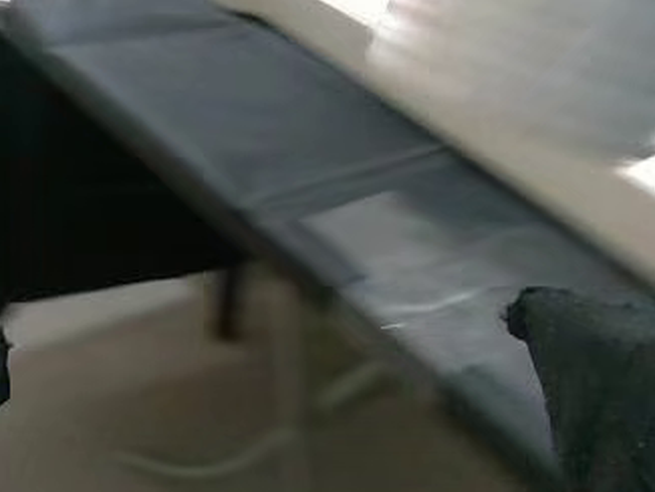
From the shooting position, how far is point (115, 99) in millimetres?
420

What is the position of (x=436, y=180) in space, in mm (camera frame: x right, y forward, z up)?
(48, 381, 30)

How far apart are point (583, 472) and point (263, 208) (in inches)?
10.26

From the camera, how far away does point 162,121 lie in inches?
15.59

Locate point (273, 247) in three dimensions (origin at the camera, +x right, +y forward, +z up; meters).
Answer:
(-0.023, 0.334, 0.000)

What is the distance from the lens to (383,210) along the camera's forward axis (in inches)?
13.73

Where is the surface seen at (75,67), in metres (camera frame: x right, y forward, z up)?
(-0.144, 0.451, 0.102)

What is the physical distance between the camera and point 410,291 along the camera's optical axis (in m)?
0.303

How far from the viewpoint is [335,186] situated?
1.189 feet

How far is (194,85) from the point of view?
0.432 metres

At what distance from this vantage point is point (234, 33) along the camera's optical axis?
1.680 feet

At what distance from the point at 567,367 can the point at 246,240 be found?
26.1 centimetres

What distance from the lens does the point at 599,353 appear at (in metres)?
0.091

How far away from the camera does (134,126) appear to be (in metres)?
0.406
